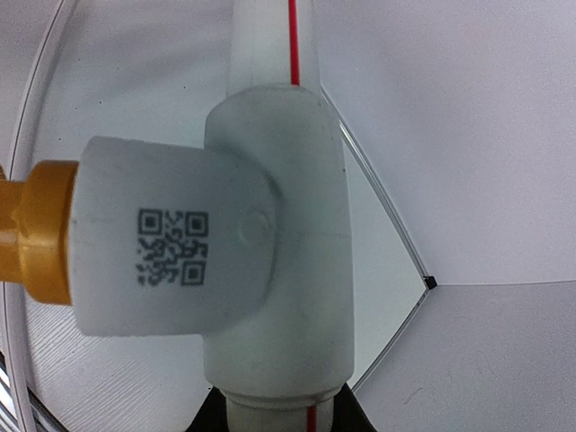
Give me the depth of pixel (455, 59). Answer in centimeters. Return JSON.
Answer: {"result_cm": 40.1}
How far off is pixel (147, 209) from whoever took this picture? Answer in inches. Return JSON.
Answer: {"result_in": 1.6}
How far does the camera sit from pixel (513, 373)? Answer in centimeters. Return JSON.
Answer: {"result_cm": 36.2}
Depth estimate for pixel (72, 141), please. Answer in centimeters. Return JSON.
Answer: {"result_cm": 37.1}
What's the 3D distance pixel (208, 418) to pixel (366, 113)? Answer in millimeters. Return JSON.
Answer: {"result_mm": 624}
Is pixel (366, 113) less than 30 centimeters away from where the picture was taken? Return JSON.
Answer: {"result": false}
